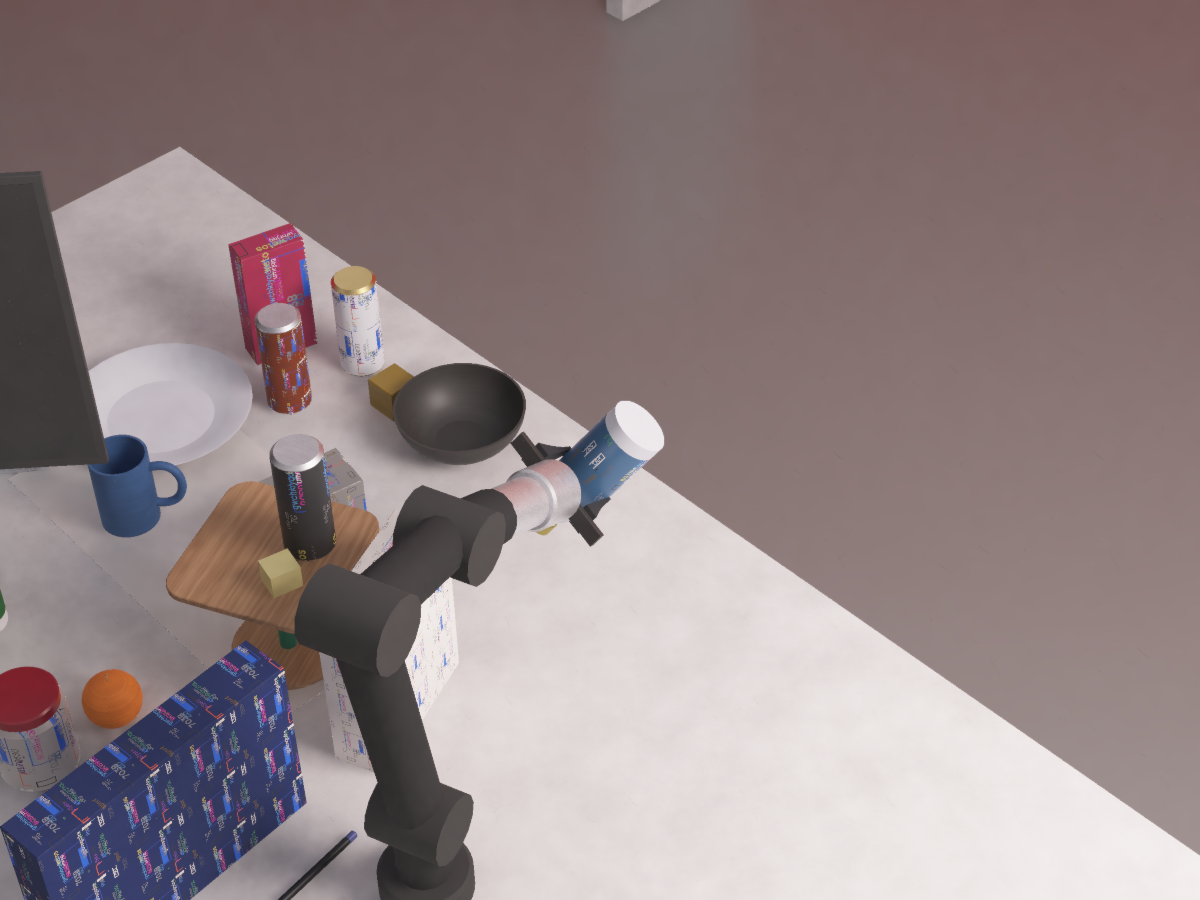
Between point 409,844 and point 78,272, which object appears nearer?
point 409,844

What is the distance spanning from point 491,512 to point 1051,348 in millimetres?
2005

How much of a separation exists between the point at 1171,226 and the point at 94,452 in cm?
231.2

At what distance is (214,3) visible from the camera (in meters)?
4.494

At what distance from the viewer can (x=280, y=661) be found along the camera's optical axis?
224.4cm

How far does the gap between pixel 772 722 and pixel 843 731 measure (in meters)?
0.073

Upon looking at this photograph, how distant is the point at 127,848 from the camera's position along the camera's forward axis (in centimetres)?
192.2

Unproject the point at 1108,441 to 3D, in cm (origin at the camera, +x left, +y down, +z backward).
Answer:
(-83.2, -1.4, -349.9)

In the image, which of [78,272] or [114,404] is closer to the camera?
[114,404]

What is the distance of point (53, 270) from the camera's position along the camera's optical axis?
2.105 meters

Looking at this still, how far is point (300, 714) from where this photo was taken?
86.77 inches

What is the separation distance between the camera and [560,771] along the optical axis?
2.147 m

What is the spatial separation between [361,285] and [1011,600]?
4.093 feet

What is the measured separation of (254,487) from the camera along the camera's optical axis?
2.236 m

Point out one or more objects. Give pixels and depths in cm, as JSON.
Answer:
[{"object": "jar", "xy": [35, 730], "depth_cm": 207.5}, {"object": "bottle", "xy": [612, 452], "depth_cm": 204.7}]

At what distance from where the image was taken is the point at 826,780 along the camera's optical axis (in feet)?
7.006

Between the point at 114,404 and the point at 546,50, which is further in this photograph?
the point at 546,50

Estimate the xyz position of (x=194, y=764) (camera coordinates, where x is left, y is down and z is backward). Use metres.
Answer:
(0.368, 0.285, -1.941)
